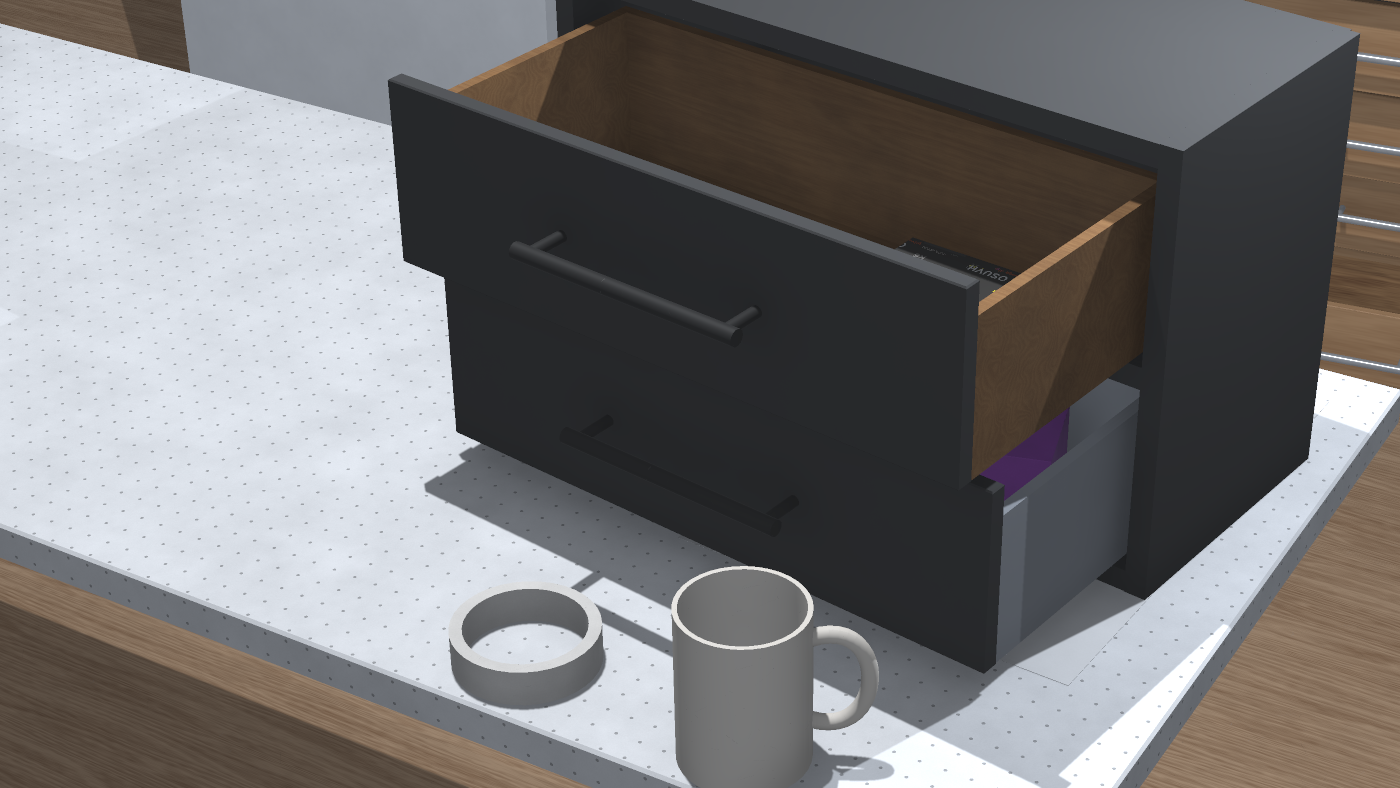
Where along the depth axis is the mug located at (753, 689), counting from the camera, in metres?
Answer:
The mug located at (753, 689) has a depth from the camera of 1.41 meters.
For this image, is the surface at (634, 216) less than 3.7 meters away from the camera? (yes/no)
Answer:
Yes.
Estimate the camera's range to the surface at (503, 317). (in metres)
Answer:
The range from the camera to the surface at (503, 317) is 1.67 meters.
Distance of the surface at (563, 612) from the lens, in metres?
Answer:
The distance between the lens and the surface at (563, 612) is 1.59 meters.
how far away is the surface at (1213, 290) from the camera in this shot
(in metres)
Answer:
From the viewpoint of this photo, the surface at (1213, 290) is 1.54 meters away.
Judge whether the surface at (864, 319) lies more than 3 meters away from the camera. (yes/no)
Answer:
No.
